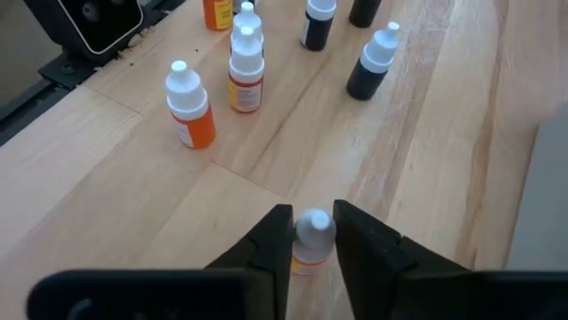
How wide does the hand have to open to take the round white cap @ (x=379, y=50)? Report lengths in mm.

15 millimetres

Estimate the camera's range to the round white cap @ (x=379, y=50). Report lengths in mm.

156 millimetres

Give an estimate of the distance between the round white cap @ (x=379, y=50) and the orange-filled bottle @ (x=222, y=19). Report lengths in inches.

4.1 inches

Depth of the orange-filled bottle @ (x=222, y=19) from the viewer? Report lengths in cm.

19.2 centimetres

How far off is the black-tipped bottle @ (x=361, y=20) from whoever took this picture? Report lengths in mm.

217 millimetres

